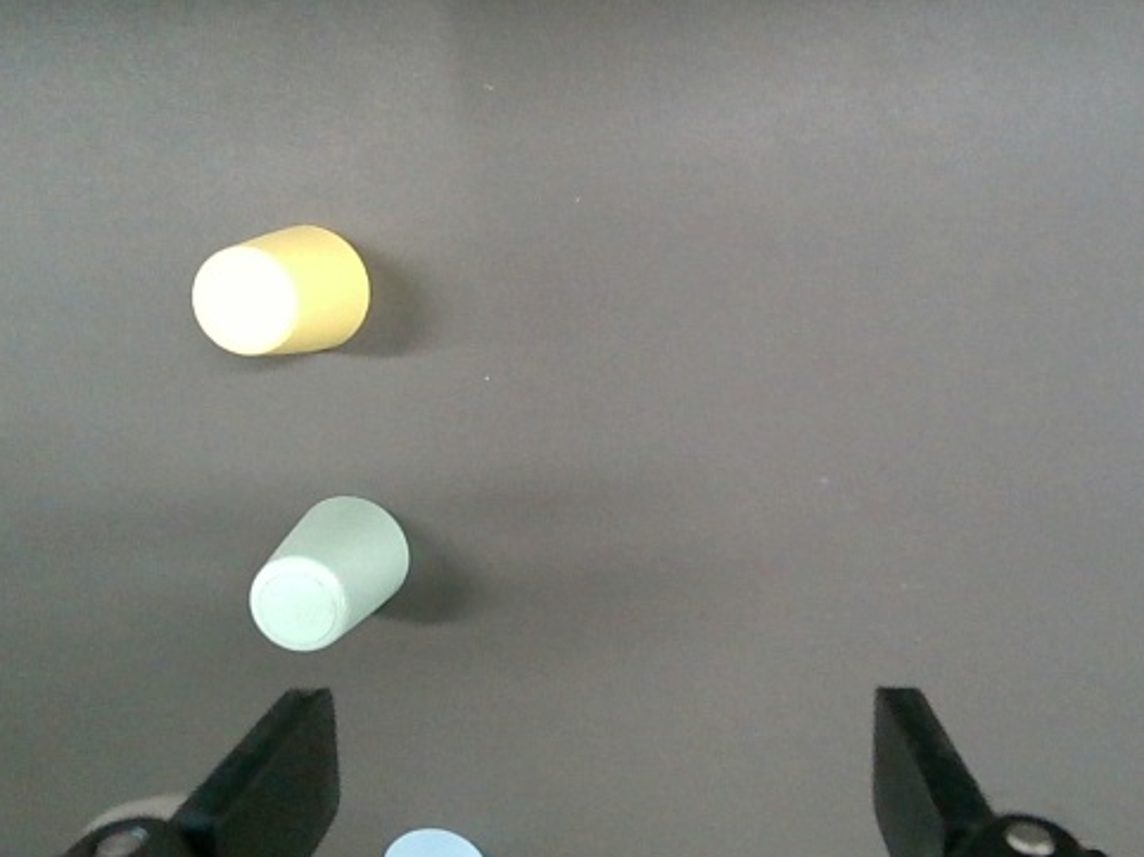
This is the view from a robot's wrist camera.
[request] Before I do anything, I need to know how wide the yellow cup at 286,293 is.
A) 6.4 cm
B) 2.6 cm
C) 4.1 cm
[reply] A) 6.4 cm
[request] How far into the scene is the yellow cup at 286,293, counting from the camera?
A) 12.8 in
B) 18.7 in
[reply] B) 18.7 in
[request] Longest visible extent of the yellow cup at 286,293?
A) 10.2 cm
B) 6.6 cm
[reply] A) 10.2 cm
